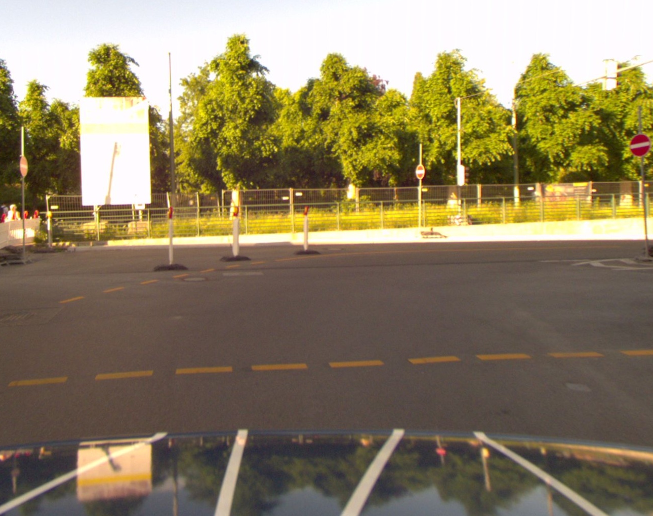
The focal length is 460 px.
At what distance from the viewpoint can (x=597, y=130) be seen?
31.4 metres

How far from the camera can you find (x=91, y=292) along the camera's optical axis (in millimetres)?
8393

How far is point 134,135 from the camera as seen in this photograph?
19.1 m

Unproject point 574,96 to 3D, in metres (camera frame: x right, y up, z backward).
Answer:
(14.88, 10.10, -30.72)

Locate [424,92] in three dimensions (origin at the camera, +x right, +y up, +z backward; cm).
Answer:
(603, 1067, -3012)

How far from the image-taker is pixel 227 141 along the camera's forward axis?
81.1ft

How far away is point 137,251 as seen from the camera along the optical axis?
16809 mm

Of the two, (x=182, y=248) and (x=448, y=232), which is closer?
(x=182, y=248)

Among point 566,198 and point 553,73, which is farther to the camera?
point 553,73

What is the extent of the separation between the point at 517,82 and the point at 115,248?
27606 mm

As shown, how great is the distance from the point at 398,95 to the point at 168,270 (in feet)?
96.8

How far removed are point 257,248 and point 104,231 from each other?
6173 millimetres

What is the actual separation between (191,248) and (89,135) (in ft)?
24.0

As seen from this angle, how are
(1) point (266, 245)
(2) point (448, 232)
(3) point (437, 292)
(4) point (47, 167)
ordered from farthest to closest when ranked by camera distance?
(4) point (47, 167) → (2) point (448, 232) → (1) point (266, 245) → (3) point (437, 292)

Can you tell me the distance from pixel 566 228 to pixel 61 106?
119 ft

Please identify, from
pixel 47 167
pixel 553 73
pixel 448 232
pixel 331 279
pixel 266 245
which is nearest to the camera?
pixel 331 279

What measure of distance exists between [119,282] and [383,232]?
1321 centimetres

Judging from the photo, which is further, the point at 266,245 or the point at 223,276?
the point at 266,245

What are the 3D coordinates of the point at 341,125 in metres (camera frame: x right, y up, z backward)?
(0.67, 7.88, -27.25)

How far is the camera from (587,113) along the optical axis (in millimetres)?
30739

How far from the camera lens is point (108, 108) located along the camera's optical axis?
18636 mm

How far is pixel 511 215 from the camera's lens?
23.0 m

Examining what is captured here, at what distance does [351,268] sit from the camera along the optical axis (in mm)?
12539
